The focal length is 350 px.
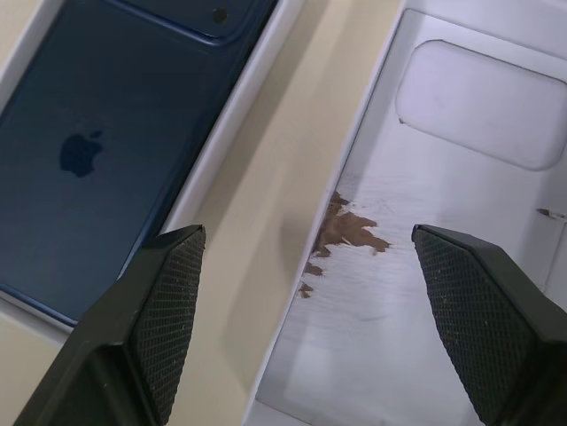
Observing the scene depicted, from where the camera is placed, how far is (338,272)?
5.86 inches

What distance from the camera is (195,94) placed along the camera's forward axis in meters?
0.134

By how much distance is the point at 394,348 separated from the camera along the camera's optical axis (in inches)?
5.66

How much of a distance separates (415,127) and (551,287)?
0.088 meters

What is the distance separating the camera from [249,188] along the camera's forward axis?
0.153 m

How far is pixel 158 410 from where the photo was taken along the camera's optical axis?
64 mm

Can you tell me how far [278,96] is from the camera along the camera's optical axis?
0.519ft

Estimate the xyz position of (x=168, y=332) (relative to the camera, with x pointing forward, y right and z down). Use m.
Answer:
(0.071, -0.022, 0.024)

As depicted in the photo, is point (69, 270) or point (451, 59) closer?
point (69, 270)

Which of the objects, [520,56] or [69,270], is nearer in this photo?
[69,270]

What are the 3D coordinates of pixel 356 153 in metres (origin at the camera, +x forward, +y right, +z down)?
(0.157, 0.035, -0.027)

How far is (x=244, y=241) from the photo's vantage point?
15.0cm

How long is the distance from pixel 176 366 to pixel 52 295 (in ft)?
0.222

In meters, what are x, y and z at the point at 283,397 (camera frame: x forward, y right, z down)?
(0.145, 0.002, 0.077)

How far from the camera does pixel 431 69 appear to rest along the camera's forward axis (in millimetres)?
159

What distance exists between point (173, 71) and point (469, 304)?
12.6 centimetres

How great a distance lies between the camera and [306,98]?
0.158 m

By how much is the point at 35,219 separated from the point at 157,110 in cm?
5.8

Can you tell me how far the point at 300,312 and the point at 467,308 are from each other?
8.2 centimetres

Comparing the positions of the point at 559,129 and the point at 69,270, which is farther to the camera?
the point at 559,129

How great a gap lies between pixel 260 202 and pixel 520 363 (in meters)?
0.110
